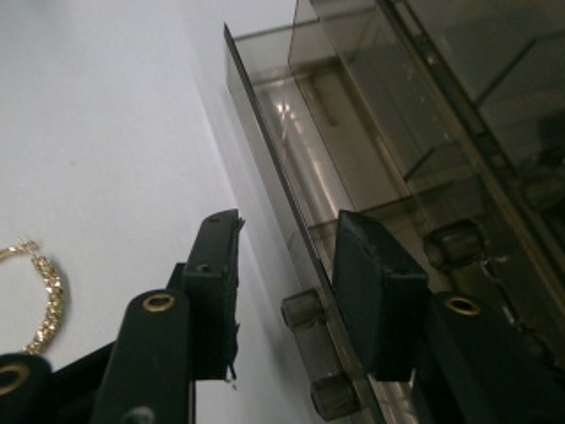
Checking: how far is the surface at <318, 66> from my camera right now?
172 mm
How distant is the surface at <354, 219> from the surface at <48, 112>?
139 mm
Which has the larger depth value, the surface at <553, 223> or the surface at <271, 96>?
the surface at <271, 96>
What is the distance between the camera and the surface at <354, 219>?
92 mm
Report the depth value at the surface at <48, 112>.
155 mm
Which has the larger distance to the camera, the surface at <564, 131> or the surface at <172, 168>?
the surface at <172, 168>
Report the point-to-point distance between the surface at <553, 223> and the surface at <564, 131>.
16 mm
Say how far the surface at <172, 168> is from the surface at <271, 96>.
54 mm
